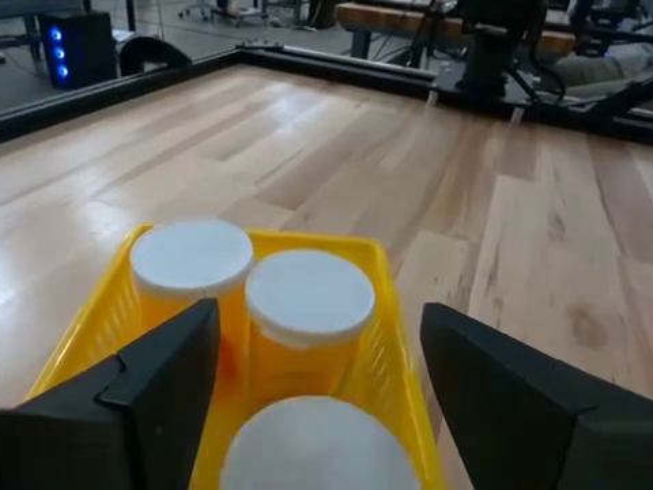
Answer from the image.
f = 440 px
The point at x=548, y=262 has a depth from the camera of 32cm.
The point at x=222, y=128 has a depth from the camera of 46cm.
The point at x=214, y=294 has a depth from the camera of 15cm.
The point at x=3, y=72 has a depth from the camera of 326cm.
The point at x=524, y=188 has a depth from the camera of 42cm.
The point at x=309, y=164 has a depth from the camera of 41cm.
